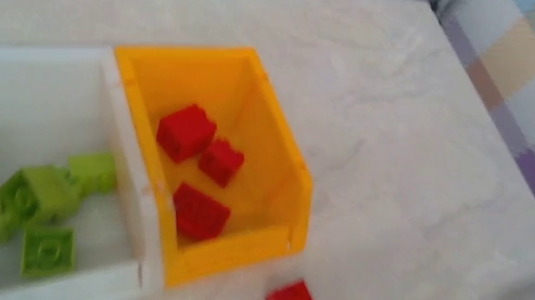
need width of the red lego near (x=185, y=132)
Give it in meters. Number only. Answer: 0.047
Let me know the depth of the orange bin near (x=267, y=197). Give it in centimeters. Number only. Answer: 38.5
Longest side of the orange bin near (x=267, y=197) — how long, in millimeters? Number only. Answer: 182
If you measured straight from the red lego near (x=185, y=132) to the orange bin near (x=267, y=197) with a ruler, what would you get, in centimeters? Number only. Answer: 9.1
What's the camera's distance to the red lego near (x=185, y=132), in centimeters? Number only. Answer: 36.2
